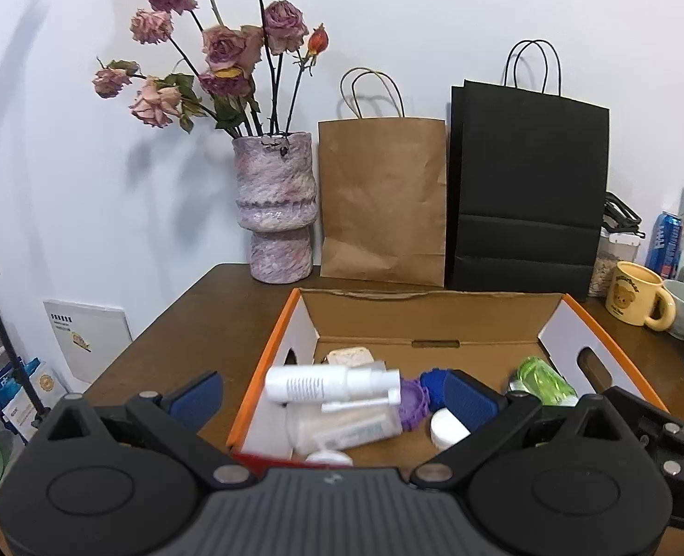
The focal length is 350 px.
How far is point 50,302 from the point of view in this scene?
2.757ft

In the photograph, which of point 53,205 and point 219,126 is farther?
point 53,205

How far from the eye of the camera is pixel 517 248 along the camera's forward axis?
0.48 m

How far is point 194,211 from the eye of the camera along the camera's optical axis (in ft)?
2.18

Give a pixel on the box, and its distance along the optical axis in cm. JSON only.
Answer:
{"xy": [569, 324], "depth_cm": 33.7}

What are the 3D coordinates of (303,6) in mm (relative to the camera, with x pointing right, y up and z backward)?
(-65, 483, -473)

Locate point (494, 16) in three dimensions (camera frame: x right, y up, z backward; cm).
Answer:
(26.8, 45.8, -43.2)

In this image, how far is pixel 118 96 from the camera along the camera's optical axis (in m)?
0.57

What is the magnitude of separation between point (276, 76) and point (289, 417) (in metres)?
0.41

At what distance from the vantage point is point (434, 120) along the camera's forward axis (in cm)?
49.1

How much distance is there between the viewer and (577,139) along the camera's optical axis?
40.5 centimetres

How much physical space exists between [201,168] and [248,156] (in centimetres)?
20.6

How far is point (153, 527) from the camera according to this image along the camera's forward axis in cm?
3.8

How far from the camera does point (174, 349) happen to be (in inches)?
15.57

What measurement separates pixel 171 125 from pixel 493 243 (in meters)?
0.64

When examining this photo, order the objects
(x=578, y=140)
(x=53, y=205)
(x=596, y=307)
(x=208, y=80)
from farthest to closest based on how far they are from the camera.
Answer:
1. (x=53, y=205)
2. (x=596, y=307)
3. (x=578, y=140)
4. (x=208, y=80)

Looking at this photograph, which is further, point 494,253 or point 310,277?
point 310,277

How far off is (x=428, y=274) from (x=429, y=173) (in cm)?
16.2
